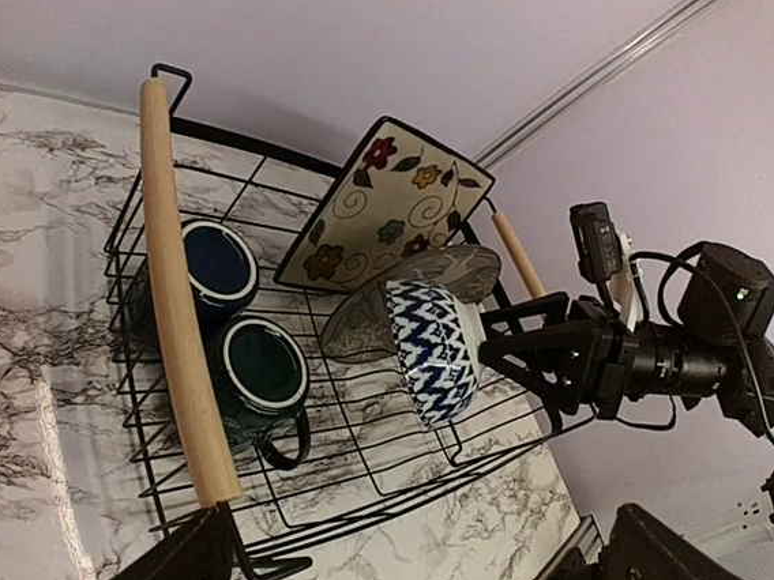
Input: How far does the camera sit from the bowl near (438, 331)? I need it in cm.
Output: 29.4 centimeters.
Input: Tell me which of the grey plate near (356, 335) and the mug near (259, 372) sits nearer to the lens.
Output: Looks like the mug.
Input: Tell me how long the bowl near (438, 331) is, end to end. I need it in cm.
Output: Roughly 9.5 centimeters.
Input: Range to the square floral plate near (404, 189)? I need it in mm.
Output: The depth is 488 millimeters.
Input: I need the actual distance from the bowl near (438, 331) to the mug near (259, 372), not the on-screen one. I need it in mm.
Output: Estimated: 126 millimeters.
